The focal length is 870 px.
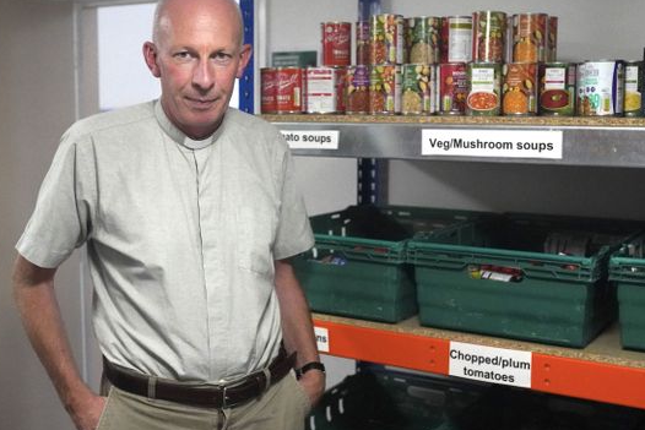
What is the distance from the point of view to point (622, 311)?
170 cm

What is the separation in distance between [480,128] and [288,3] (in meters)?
1.26

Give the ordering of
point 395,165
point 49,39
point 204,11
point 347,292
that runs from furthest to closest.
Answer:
point 49,39
point 395,165
point 347,292
point 204,11

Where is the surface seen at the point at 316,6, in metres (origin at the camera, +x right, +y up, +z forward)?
(-0.02, 0.66, 2.74)

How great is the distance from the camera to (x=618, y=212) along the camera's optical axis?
2270 mm

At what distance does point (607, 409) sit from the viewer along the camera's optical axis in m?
2.20

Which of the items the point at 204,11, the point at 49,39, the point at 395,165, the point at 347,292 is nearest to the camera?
the point at 204,11

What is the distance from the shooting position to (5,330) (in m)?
3.36

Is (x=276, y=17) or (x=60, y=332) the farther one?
(x=276, y=17)

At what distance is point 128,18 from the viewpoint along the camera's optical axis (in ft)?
12.6

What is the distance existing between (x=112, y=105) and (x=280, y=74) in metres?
1.93

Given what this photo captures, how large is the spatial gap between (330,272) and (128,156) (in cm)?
57

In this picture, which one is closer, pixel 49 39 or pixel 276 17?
pixel 276 17

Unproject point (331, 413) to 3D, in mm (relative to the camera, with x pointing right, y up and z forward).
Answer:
(25, -538, 2359)

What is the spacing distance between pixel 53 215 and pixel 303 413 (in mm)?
666

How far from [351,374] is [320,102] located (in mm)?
1112

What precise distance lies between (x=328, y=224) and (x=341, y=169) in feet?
1.58

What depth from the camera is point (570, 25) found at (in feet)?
7.48

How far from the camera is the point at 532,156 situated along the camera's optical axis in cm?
167

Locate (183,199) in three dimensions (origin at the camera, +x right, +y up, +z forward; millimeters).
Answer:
(-272, 31, 1704)

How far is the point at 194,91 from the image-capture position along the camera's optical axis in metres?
1.65

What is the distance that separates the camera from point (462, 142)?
1.75m
